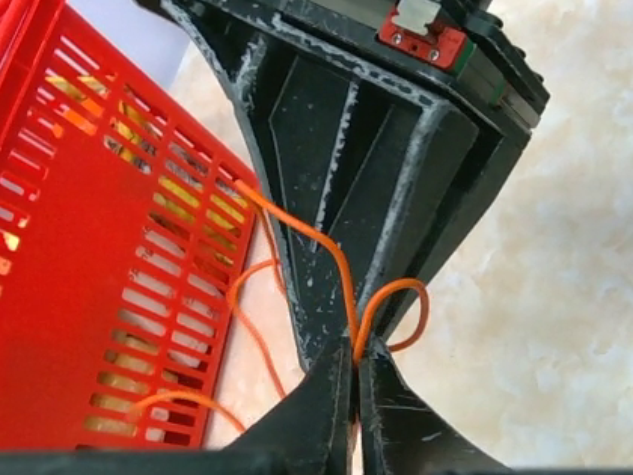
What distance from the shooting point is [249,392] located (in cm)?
45.4

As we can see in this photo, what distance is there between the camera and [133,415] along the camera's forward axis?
0.41 metres

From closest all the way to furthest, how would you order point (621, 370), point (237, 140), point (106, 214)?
point (621, 370) < point (106, 214) < point (237, 140)

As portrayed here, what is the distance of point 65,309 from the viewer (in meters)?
0.38

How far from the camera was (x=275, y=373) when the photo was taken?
440mm

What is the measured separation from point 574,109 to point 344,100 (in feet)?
0.89

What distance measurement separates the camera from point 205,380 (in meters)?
0.46

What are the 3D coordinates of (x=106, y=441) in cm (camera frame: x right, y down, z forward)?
(-14.0, 13.6, 39.1)

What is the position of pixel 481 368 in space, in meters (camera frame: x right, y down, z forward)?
(0.095, 0.075, 0.330)

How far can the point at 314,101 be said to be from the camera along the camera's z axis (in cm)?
15.2

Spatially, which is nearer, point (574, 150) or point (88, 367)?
point (574, 150)

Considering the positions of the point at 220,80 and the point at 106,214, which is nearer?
the point at 220,80

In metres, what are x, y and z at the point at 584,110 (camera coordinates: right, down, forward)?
(0.164, -0.078, 0.356)

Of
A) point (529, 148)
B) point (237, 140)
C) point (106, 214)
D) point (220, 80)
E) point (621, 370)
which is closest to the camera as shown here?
point (220, 80)

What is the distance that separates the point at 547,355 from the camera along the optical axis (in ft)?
1.00

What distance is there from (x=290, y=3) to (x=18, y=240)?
285 millimetres

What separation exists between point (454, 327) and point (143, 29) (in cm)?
64.1

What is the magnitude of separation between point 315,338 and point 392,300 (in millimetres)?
24

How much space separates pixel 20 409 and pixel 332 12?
0.32 metres

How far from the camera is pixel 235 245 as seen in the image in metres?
0.51

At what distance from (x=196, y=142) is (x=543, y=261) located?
29.1cm

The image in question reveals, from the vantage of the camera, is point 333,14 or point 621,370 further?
point 621,370

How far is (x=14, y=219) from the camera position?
1.191 ft
